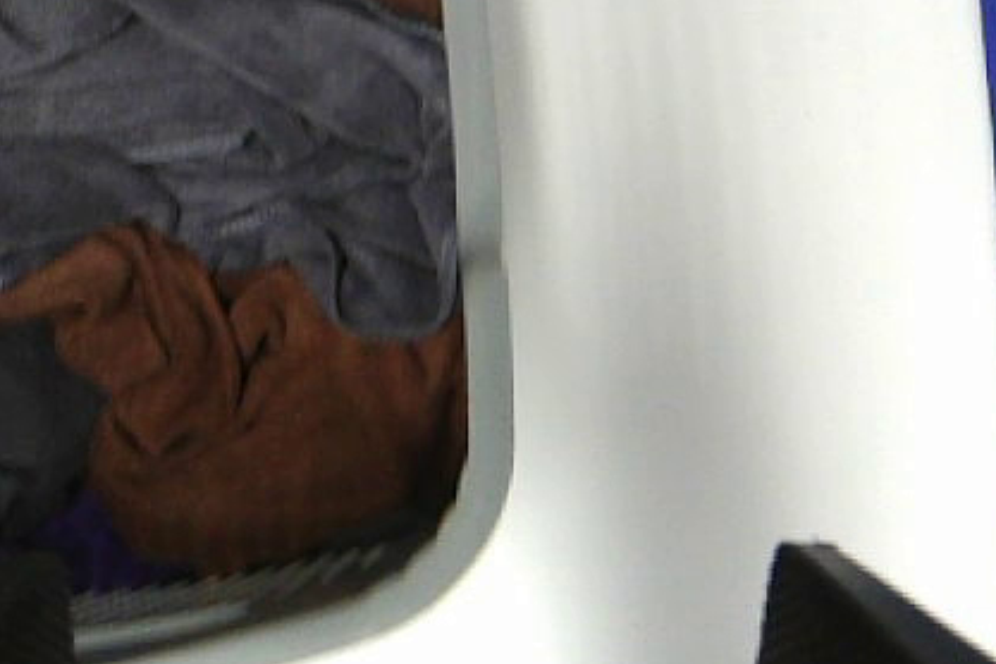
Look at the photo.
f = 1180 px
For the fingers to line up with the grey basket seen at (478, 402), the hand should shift 1.6 cm right.
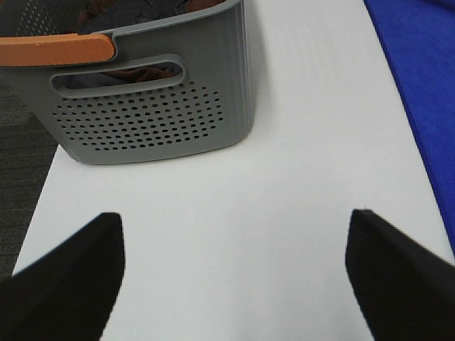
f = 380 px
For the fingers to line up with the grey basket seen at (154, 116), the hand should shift 7.8 cm left.
